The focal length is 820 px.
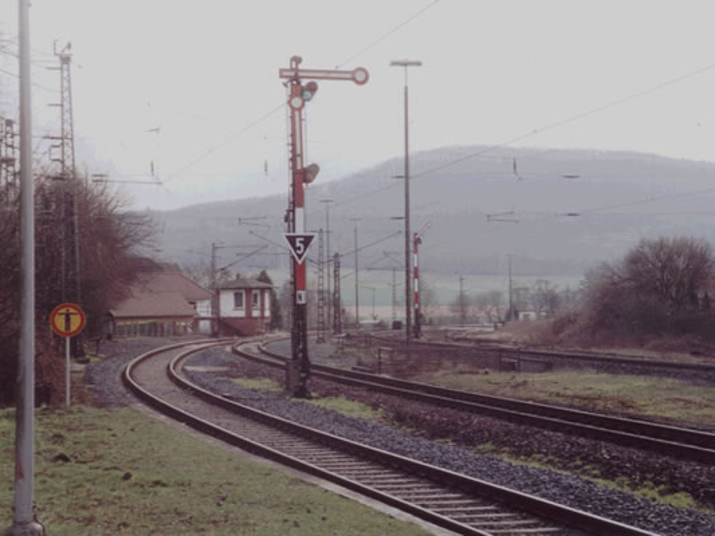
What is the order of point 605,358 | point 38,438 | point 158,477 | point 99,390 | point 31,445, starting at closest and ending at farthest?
point 31,445 < point 158,477 < point 38,438 < point 99,390 < point 605,358

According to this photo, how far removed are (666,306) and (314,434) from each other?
29990 millimetres

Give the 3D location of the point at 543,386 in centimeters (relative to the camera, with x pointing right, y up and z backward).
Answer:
(556, -354, -2440)

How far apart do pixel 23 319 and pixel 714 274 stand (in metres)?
41.1

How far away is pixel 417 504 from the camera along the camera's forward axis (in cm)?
1081

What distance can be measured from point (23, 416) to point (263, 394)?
15.9 metres

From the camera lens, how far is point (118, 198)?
187 ft

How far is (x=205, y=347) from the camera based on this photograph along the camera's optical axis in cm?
4554

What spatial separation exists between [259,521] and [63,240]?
1004 inches

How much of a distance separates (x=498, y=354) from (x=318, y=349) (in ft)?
51.8

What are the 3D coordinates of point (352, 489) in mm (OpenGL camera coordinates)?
(-76, -3155, -11674)

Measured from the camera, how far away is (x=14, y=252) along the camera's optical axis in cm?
2115

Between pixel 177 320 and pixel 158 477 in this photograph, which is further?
pixel 177 320

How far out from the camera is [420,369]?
3098 centimetres

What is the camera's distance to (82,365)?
1317 inches

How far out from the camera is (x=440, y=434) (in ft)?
55.7

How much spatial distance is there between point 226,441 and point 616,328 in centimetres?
3201

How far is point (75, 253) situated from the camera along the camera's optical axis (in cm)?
3397

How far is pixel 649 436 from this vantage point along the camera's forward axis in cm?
1531

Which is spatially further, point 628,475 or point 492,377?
point 492,377

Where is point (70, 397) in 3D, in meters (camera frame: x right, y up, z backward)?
(-7.41, -3.34, -21.34)

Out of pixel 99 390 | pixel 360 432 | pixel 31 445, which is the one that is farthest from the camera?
pixel 99 390
